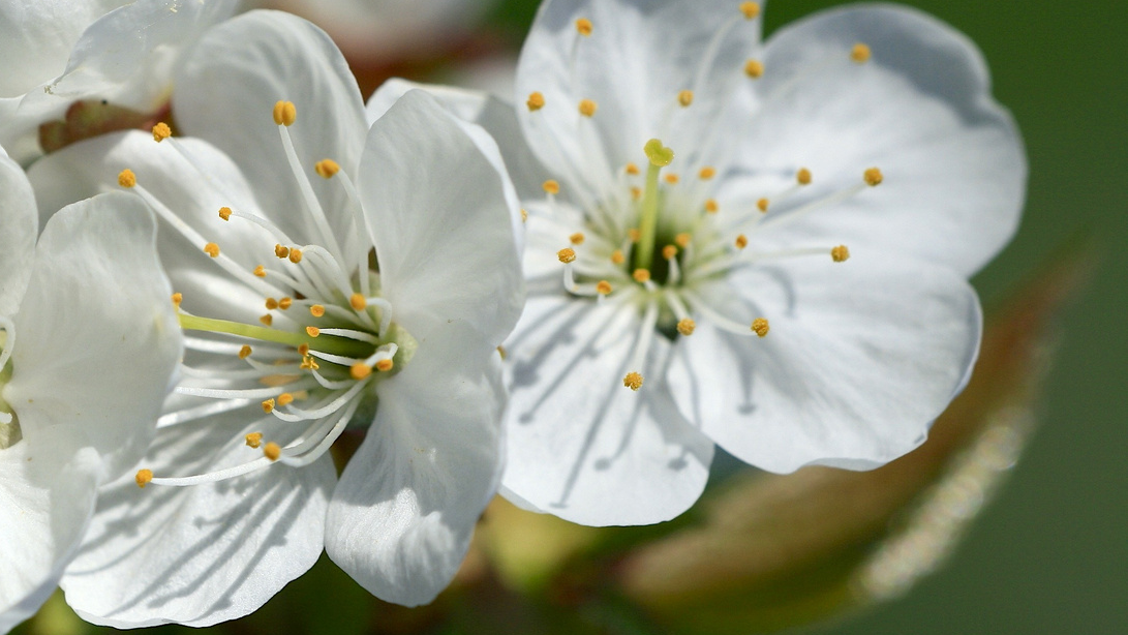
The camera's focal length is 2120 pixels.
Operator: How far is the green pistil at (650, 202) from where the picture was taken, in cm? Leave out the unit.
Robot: 10.0
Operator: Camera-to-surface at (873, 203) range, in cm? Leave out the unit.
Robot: 10.2
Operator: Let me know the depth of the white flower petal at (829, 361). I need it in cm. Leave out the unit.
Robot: 9.6
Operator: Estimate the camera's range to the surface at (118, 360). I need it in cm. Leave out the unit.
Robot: 8.7
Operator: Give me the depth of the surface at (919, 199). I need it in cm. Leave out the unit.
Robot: 10.2
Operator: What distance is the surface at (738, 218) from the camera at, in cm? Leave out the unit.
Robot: 10.1
